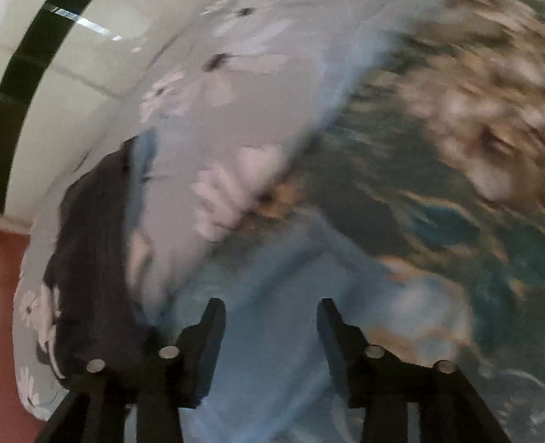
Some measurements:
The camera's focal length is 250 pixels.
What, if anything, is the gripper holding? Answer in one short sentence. It doesn't clearly hold anything, as its black fingers are apart with fabric visible between them.
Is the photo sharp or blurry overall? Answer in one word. Blurry
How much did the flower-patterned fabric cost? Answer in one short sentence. I can't tell the fabric's price from the photo.
Give me the depth of the spot at (x=264, y=73). No need to be exact. The spot at (x=264, y=73) sits 21 cm from the camera.
